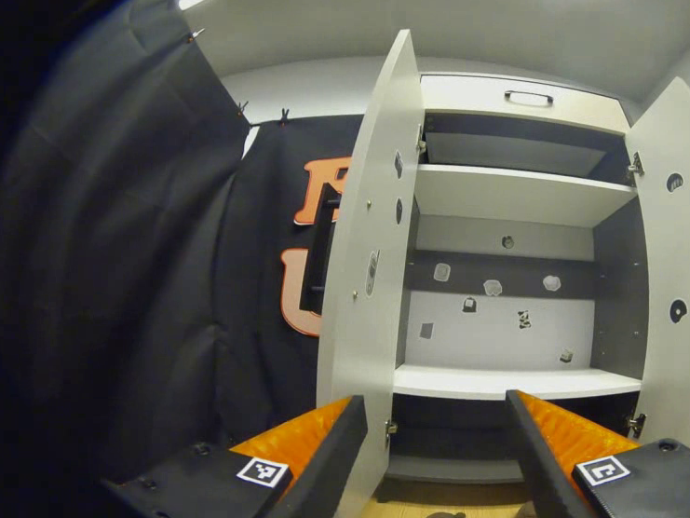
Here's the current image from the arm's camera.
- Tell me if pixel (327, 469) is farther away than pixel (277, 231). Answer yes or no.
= No.
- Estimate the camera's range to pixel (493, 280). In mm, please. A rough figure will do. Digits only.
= 760
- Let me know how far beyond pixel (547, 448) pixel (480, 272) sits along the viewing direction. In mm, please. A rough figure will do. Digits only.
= 702
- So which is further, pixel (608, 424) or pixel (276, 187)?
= pixel (276, 187)
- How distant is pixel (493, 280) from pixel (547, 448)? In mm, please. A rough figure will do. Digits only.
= 768
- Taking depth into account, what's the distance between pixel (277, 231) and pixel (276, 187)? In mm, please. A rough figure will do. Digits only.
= 224
